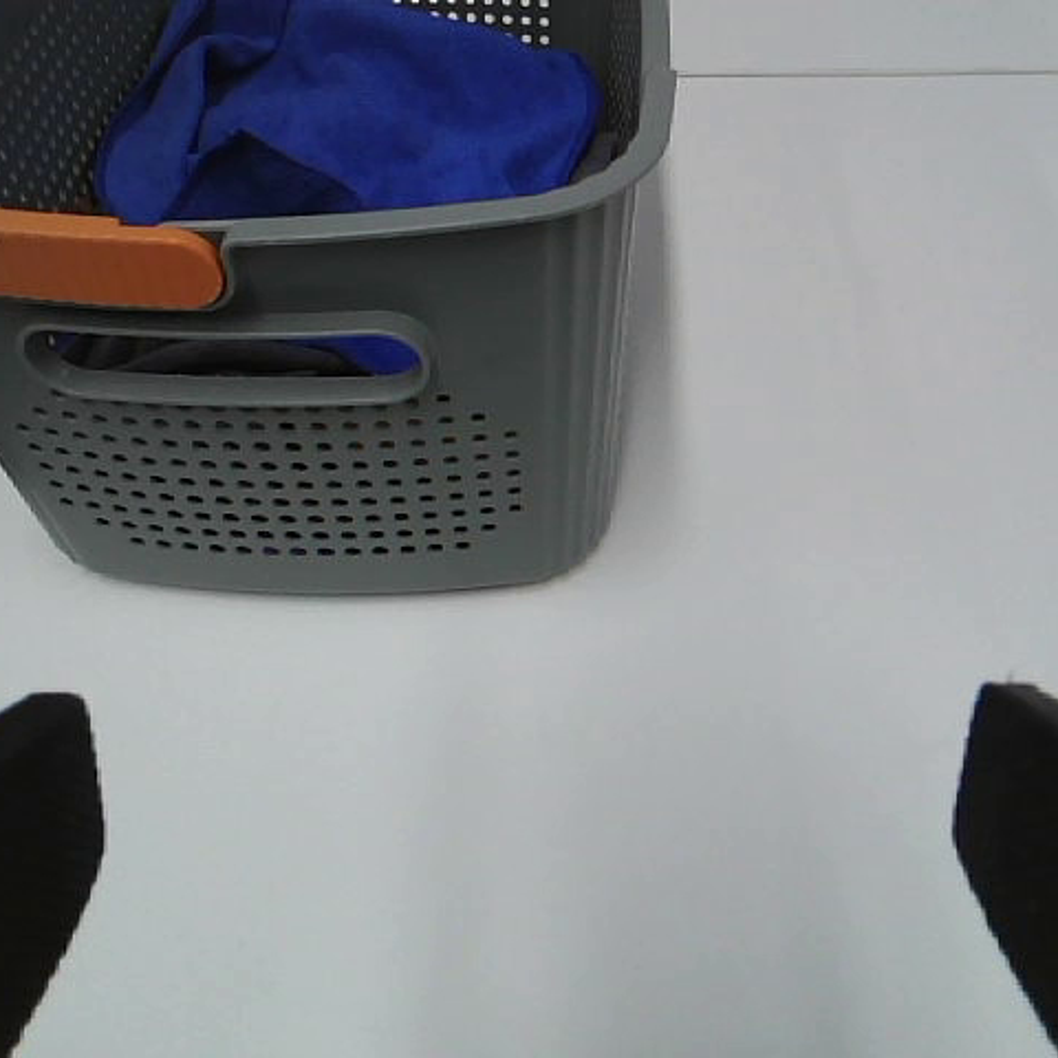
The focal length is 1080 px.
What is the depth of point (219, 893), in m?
0.362
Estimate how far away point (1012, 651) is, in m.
0.415
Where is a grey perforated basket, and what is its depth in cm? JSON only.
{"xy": [314, 477], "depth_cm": 36.9}
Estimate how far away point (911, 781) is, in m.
0.382
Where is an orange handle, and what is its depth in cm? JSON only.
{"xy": [27, 243], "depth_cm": 28.4}
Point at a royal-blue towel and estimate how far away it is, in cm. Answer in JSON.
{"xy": [347, 111], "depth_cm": 52.5}
